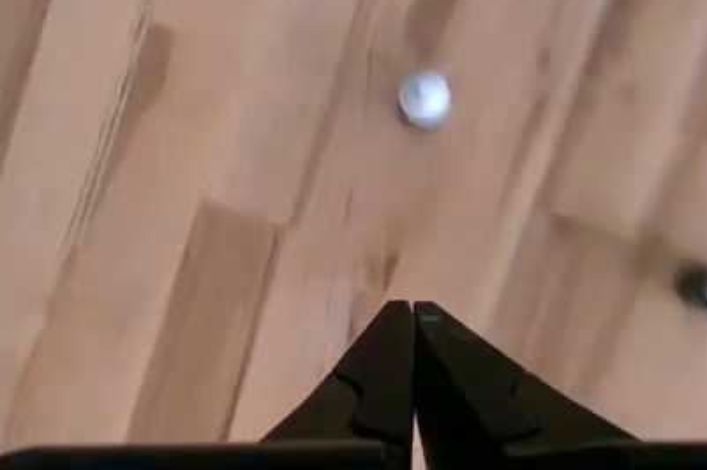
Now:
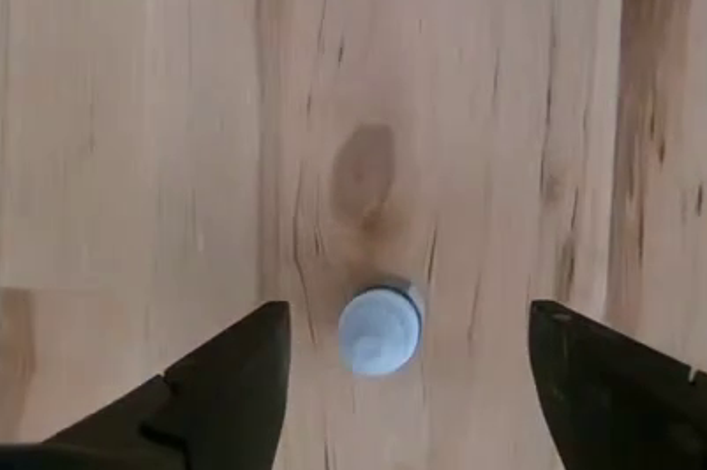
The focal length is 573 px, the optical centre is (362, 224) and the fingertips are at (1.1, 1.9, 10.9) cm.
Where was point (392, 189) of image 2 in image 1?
[445, 34]
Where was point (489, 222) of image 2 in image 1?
[500, 69]
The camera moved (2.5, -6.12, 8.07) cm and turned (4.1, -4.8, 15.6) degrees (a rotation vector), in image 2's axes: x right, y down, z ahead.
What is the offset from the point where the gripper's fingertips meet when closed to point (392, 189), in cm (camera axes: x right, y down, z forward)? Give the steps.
In image 1: (445, 34)
Lens distortion: small
Corrected for the turn = (445, 34) rotated by (-4.1, 4.8, -15.6) degrees = (443, 55)
Shift in y = 55 − 189 = -134 px
Pixels from centre = 55 − 224 = -169 px
Depth = (focal length × move down − pixels from centre × move ahead) / shift = (573 × (-6.12) − (-169) × 8.07) / (-134) = (-3506.76 − (-1363.83)) / (-134) = -2142.93 / (-134) = 16.0 cm
Right of the camera = (x − centre x) × depth / focal length = (392 − 362) × 16.0 / 573 = 0.8 cm
Down from the camera = (y − centre y) × depth / focal length = (189 − 224) × 16.0 / 573 = -1.0 cm
From the fingertips = (right, down, depth) − fingertips = (0.8, -1.0, 16.0) − (1.1, 1.9, 10.9) = (-0.3, -2.9, 5.1) cm
Between the fingers? no
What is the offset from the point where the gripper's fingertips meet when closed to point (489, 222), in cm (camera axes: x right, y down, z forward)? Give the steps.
In image 1: (500, 69)
Lens distortion: small
Corrected for the turn = (500, 69) rotated by (-4.1, 4.8, -15.6) degrees = (506, 71)
Shift in y = 71 − 222 = -151 px
Pixels from centre = 71 − 224 = -153 px
Depth = (focal length × move down − pixels from centre × move ahead) / shift = (573 × (-6.12) − (-153) × 8.07) / (-151) = (-3506.76 − (-1234.71)) / (-151) = -2272.05 / (-151) = 15.0 cm
Right of the camera = (x − centre x) × depth / focal length = (489 − 362) × 15.0 / 573 = 3.3 cm
Down from the camera = (y − centre y) × depth / focal length = (222 − 224) × 15.0 / 573 = -0.1 cm
From the fingertips = (right, down, depth) − fingertips = (3.3, -0.1, 15.0) − (1.1, 1.9, 10.9) = (2.2, -2.0, 4.1) cm
Between the fingers? no
